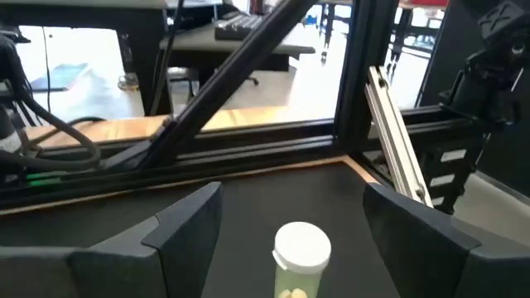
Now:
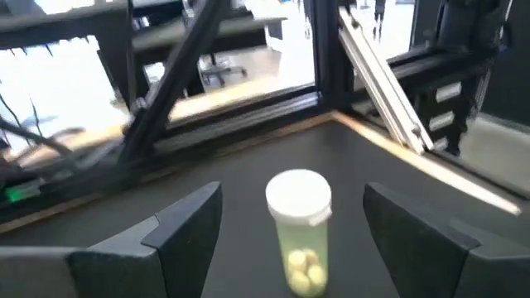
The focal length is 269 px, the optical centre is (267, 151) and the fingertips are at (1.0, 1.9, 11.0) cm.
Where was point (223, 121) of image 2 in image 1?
[241, 141]
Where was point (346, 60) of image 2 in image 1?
[366, 110]
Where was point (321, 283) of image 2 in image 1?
out of view
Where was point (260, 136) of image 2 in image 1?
[273, 164]
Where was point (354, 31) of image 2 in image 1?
[379, 88]
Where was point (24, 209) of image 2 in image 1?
[41, 194]
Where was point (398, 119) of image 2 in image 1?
[405, 175]
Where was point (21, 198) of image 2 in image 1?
[41, 183]
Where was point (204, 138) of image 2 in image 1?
[221, 157]
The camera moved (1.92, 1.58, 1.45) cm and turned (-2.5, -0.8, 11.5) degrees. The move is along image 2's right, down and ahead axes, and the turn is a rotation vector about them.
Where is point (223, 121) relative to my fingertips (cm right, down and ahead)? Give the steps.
Match in image 1: (241, 141)
Lens distortion: small
Corrected for the turn = (241, 141) rotated by (2.5, 0.8, -11.5) degrees = (242, 134)
Shift in x = 242 − 223 = 19 px
Pixels from centre = 242 − 267 = -25 px
Depth = (focal length × move right − pixels from centre × move ahead) / shift = (269 × 1.92 − (-25) × 1.45) / 19 = (516.48 − (-36.25)) / 19 = 552.73 / 19 = 29.1 cm
Right of the camera = (x − centre x) × depth / focal length = (223 − 267) × 29.1 / 269 = -4.8 cm
Down from the camera = (y − centre y) × depth / focal length = (121 − 151) × 29.1 / 269 = -3.2 cm
From the fingertips = (right, down, depth) − fingertips = (-4.8, -3.2, 29.1) − (1.0, 1.9, 11.0) = (-5.8, -5.1, 18.1) cm
Would the fingertips close on that exact spot? no
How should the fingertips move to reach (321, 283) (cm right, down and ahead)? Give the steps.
Match in image 1: out of view, so can't triangulate
Depth ≈ 12.9 cm
Right of the camera = (x − centre x) × depth / focal length = (321 − 267) × 12.9 / 269 = 2.6 cm
Down from the camera = (y − centre y) × depth / focal length = (283 − 151) × 12.9 / 269 = 6.3 cm
From the fingertips = (right, down, depth) − fingertips = (2.6, 6.3, 12.9) − (1.0, 1.9, 11.0) = (1.6, 4.4, 1.9) cm
Would the fingertips close on that exact spot? no
